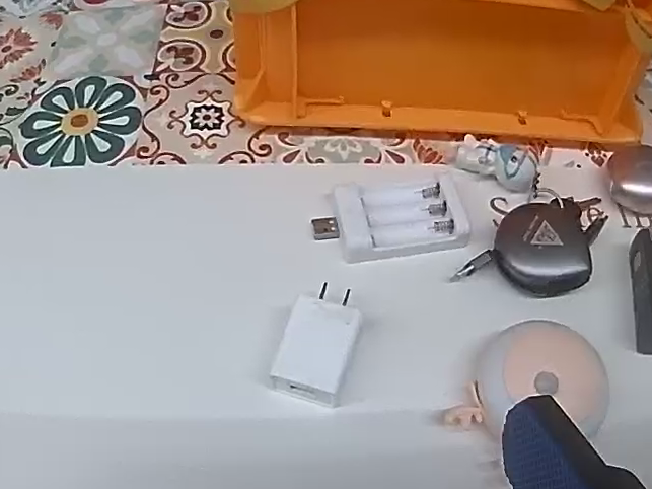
Would a coin placed midway between the white charger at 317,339 and the grey key fob be on the right of the grey key fob in the photo? Answer: No.
If a robot used the grey key fob's position as its estimate of where the white charger is, which way would that estimate be off in the image, left or right? Answer: Right.
To tow the orange crate at 493,46 closer to the centre of the photo, which side of it should the rope be tied to, right or left? Answer: Left.
Pushed sideways the long way to the frame's border, which border does the orange crate at 493,46 hit, left or right? Answer: Left.
